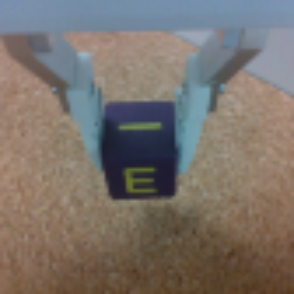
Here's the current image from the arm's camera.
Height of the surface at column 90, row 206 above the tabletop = 0.0 centimeters.
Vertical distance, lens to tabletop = 22.8 centimeters.
